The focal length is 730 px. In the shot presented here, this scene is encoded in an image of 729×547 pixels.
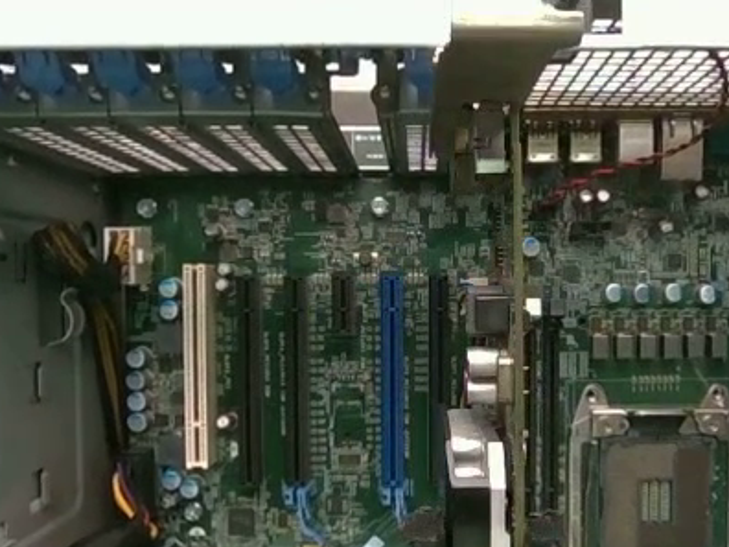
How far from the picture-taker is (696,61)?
22.3 centimetres

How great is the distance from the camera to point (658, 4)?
0.16 meters

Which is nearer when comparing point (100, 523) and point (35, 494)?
point (35, 494)

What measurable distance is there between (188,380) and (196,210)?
2.84 inches

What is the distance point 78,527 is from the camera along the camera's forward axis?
28.9cm

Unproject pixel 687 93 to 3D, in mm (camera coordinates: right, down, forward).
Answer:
(115, -65, 252)

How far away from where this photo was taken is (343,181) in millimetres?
316

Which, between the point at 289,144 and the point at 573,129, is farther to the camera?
the point at 573,129

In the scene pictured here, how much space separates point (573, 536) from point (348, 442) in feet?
0.35

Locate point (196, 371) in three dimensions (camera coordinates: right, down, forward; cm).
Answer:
(-6.9, 4.1, 30.7)

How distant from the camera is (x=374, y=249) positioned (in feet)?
1.03

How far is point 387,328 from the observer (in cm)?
30.8

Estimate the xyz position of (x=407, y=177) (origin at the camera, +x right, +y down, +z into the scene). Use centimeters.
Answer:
(1.9, -4.1, 31.3)

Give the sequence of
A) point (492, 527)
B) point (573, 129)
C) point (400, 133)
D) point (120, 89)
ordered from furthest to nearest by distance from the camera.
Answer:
point (573, 129)
point (400, 133)
point (120, 89)
point (492, 527)

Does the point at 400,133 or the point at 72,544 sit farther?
the point at 72,544

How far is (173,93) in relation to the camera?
210 millimetres

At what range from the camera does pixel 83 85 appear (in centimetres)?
21.0

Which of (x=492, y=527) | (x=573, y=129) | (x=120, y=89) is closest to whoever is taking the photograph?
(x=492, y=527)

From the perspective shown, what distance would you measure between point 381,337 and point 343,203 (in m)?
0.06

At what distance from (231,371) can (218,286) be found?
0.120ft

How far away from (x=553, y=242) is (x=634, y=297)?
0.138 ft

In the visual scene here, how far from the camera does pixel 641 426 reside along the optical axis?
30.0 centimetres

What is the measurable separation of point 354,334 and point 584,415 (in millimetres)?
105
